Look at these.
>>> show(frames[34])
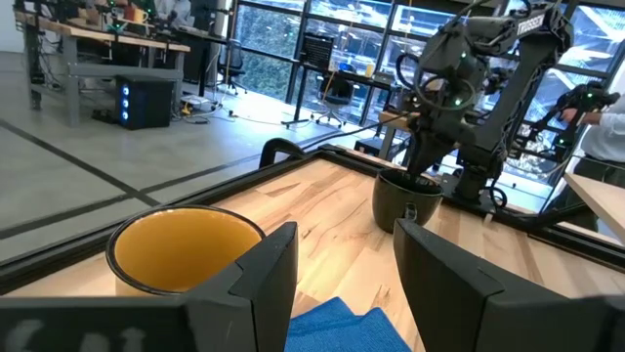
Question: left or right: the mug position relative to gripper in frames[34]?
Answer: Left

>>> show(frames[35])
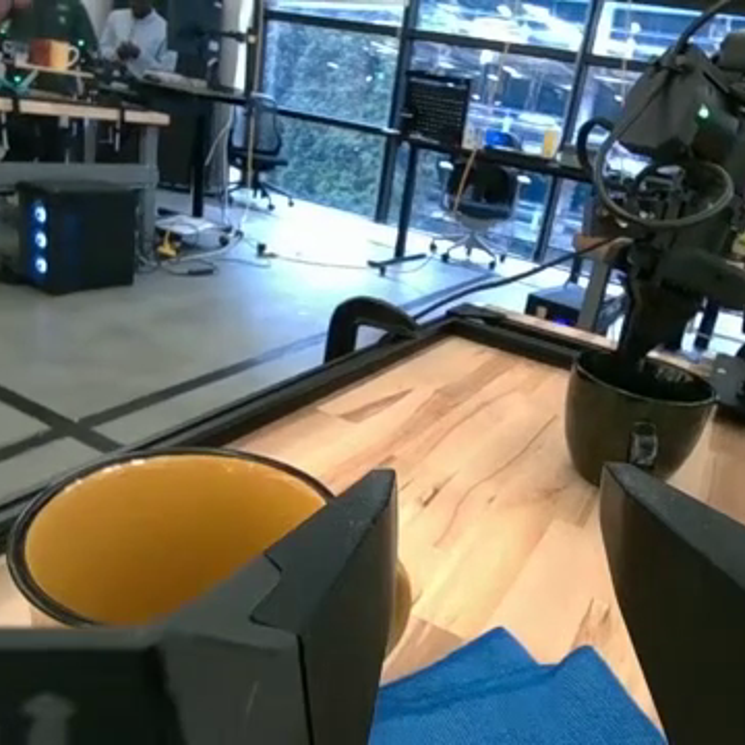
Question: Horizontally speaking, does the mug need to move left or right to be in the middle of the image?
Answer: Right

